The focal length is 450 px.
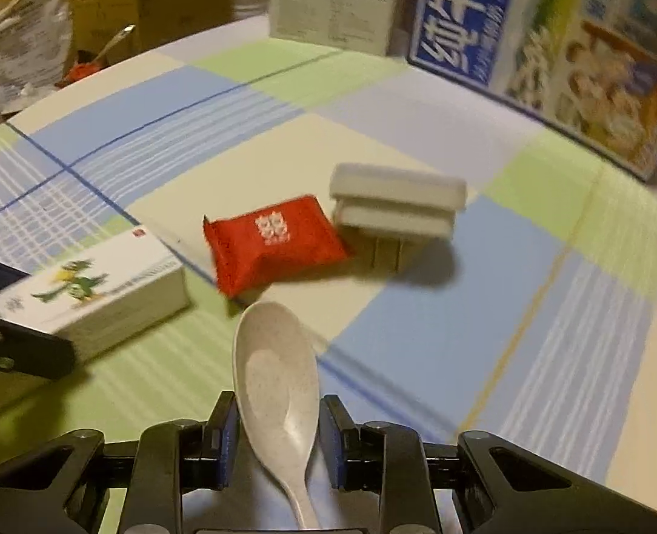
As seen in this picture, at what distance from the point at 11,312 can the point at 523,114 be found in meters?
0.442

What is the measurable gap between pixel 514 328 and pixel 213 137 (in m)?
0.231

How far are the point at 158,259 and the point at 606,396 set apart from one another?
0.230 metres

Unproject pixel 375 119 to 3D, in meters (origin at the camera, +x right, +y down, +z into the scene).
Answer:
(0.039, -0.117, 0.347)

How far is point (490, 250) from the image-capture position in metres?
0.256

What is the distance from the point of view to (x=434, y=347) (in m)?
0.204

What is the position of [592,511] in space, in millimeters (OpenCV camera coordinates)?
(44, 38, 56)

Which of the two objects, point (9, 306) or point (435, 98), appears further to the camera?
point (435, 98)

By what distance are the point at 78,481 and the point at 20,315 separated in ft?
0.412

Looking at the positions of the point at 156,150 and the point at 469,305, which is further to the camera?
the point at 156,150

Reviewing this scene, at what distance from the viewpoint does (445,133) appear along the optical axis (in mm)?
347

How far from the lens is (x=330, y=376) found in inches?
7.41

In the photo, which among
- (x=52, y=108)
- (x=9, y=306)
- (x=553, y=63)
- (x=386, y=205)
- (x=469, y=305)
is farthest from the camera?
(x=553, y=63)

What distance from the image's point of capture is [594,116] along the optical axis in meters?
0.355

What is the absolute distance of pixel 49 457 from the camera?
71 mm

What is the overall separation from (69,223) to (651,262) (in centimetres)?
39.5

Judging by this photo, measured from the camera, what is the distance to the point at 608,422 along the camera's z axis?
18.5 centimetres

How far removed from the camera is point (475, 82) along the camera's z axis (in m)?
0.413

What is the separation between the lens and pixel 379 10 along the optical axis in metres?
0.412

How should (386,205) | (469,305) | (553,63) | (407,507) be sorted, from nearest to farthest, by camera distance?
(407,507)
(386,205)
(469,305)
(553,63)

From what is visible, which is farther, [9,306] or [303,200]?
[303,200]

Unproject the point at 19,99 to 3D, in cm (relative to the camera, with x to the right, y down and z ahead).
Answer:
(-65.5, -37.9, 76.9)

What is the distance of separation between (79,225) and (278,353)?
16.1 centimetres
